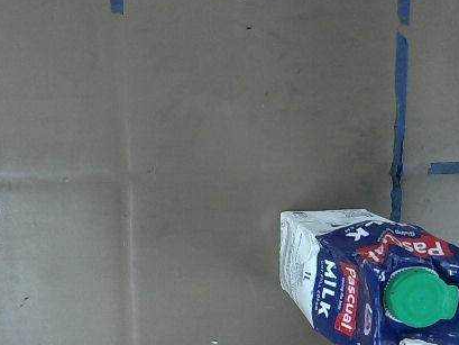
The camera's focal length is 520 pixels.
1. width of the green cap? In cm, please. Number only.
3.8
